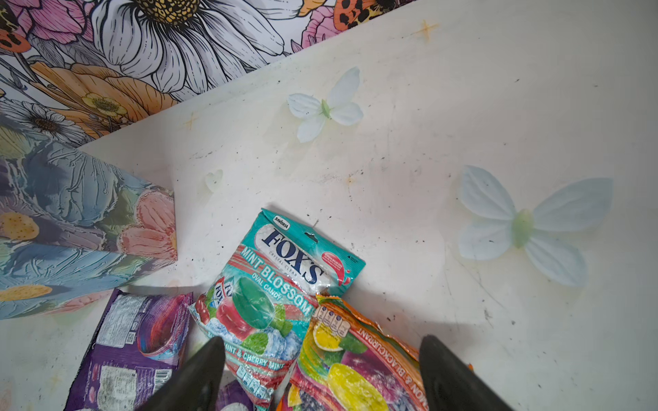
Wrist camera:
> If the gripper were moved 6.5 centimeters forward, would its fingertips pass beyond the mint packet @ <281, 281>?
no
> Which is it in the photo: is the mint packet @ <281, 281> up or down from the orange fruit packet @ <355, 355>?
up
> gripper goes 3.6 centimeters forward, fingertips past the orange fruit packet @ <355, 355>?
no
